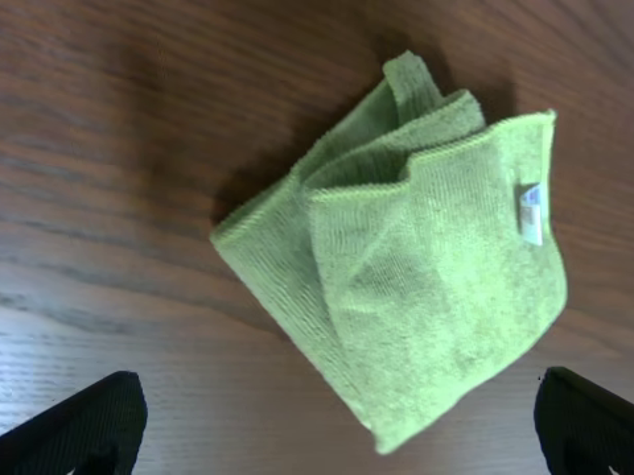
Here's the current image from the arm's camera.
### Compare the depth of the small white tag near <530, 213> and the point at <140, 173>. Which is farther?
the small white tag near <530, 213>

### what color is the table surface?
dark brown

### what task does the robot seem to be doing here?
probably folding or picking up a cloth

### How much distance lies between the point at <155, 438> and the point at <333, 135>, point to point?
about 0.159 m

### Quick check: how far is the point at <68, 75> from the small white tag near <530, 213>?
about 0.206 m

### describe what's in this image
A crumpled, partly folded light green cloth with a small whitish tag lies on a dark brown wood-grain surface, with two black gripper fingers at the bottom corners.

